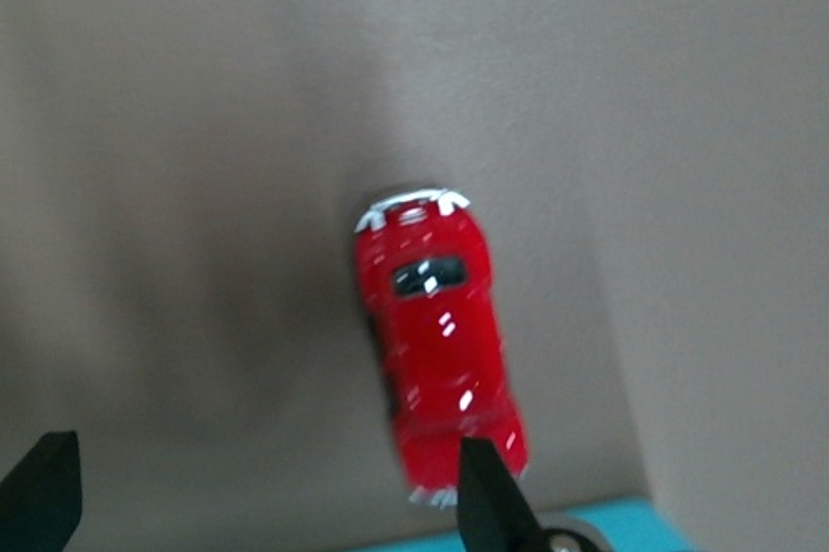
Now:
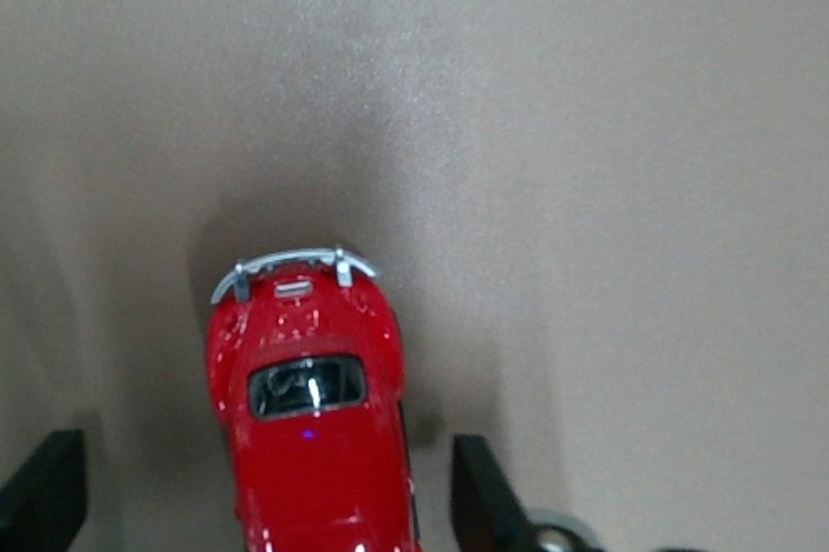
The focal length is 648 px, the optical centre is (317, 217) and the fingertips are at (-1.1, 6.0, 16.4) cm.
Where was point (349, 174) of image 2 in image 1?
[443, 137]
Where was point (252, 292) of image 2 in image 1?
[385, 221]
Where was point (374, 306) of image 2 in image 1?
[468, 227]
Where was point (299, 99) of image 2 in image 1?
[404, 88]
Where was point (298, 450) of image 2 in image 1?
[423, 321]
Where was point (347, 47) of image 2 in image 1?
[436, 49]
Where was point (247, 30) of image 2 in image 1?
[366, 43]
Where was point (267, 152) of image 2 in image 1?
[385, 127]
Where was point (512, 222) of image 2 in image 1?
[563, 161]
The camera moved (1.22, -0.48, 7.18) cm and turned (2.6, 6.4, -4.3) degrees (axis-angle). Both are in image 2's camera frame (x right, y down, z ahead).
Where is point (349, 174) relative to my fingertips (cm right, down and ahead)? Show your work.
Match in image 1: (443, 137)
Lens distortion: small
Without the rotation = (443, 137) rotated by (-2.6, -6.4, 4.3) degrees = (373, 175)
Shift in x = 373 - 349 = 24 px
Pixels from centre = 373 - 317 = 56 px
Depth = (focal length * move right - pixels from centre * move ahead) / shift = (648 * 1.22 - 56 * 7.18) / 24 = (790.56 - 402.08) / 24 = 388.48 / 24 = 16.2 cm
Right of the camera = (x - centre x) * depth / focal length = (349 - 317) * 16.2 / 648 = 0.8 cm
Down from the camera = (y - centre y) * depth / focal length = (174 - 217) * 16.2 / 648 = -1.1 cm
From the fingertips = (right, down, depth) - fingertips = (0.8, -1.1, 16.2) - (-1.1, 6.0, 16.4) = (1.9, -7.1, -0.2) cm
Between the fingers? no
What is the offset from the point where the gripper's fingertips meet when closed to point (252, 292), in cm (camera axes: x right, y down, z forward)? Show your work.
Match in image 1: (385, 221)
Lens distortion: small
Without the rotation = (385, 221) rotated by (-2.6, -6.4, 4.3) degrees = (311, 253)
Shift in x = 311 - 252 = 59 px
Pixels from centre = 311 - 317 = -6 px
Depth = (focal length * move right - pixels from centre * move ahead) / shift = (648 * 1.22 - (-6) * 7.18) / 59 = (790.56 - (-43.08)) / 59 = 833.64 / 59 = 14.1 cm
Right of the camera = (x - centre x) * depth / focal length = (252 - 317) * 14.1 / 648 = -1.4 cm
Down from the camera = (y - centre y) * depth / focal length = (292 - 217) * 14.1 / 648 = 1.6 cm
From the fingertips = (right, down, depth) - fingertips = (-1.4, 1.6, 14.1) - (-1.1, 6.0, 16.4) = (-0.3, -4.4, -2.3) cm
Between the fingers? no
